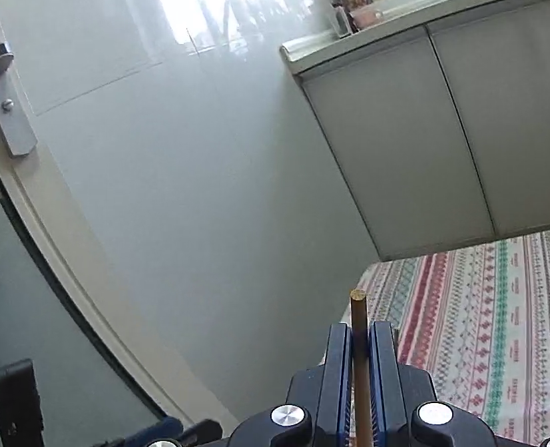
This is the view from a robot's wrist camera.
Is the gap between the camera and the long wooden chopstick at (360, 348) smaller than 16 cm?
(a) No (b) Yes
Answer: b
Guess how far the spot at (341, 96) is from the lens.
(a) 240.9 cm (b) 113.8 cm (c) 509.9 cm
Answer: b
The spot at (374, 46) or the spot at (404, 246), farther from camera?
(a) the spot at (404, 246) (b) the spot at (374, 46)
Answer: a
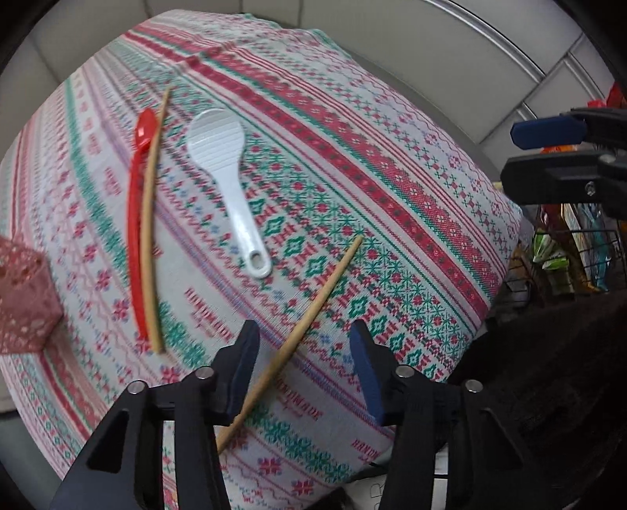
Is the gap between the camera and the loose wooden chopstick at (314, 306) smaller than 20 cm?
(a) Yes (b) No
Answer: a
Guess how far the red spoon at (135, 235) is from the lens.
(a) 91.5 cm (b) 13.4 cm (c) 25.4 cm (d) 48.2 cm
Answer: b
